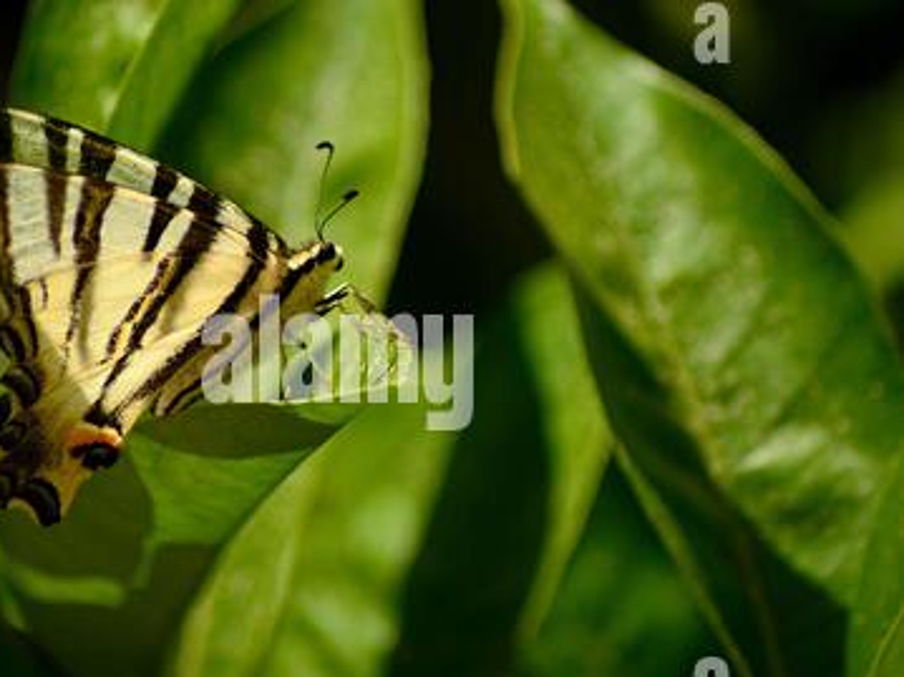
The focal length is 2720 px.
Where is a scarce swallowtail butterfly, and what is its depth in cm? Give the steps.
Position in the image: (86, 288)
Endpoints: (56, 122), (117, 459)
Size in pixels = √((117 - 56)² + (459 - 122)²) = 342 px
Real size ≈ 3.1 cm
Depth = focal length × real size / size in pixels = 2720 × 3.1 / 342 = 24.7 cm
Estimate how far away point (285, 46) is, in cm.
26.4
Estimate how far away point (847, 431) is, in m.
0.236
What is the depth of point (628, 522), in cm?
25.9
